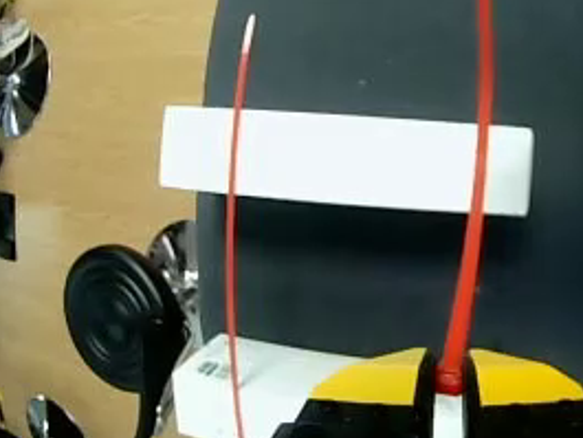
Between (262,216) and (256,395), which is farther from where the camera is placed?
(262,216)

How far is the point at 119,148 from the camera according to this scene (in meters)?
1.391

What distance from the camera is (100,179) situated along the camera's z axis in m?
1.420

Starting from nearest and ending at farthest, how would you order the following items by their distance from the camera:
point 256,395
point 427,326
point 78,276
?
point 256,395 < point 427,326 < point 78,276

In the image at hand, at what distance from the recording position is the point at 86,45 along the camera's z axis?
1409 millimetres

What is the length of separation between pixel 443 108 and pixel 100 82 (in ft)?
4.289

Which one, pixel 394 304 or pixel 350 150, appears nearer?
pixel 350 150

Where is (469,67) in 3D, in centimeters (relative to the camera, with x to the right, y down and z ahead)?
(16.2, -14.2, 39.4)

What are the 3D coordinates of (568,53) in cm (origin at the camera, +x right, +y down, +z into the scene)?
(25.9, -15.8, 36.7)

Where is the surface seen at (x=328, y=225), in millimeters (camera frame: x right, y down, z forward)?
(35, 6, 441)

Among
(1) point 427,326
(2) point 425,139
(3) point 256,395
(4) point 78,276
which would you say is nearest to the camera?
(2) point 425,139

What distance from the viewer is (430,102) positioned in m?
0.407

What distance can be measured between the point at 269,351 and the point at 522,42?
385 mm

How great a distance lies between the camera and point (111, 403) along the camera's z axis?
1500mm

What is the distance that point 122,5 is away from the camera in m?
1.363

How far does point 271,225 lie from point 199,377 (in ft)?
0.534

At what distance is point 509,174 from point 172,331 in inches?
32.00

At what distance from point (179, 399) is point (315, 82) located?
0.313 metres

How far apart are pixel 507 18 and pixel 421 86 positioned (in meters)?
0.110

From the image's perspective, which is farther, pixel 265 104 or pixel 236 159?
pixel 265 104

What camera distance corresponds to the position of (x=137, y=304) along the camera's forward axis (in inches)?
36.22

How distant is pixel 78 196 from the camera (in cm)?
145.1

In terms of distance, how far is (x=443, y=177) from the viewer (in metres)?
0.305
